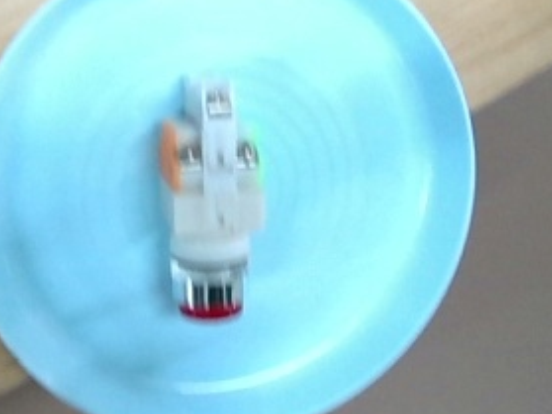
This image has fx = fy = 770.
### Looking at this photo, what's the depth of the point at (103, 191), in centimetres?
Approximately 27.7 cm

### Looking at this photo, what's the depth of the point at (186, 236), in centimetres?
Approximately 25.3 cm

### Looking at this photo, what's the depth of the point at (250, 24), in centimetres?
Approximately 27.7 cm

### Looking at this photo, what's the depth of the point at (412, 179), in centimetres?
Approximately 31.0 cm

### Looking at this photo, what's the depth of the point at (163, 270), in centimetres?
Approximately 29.2 cm

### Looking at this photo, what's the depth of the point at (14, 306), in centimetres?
Approximately 26.7 cm

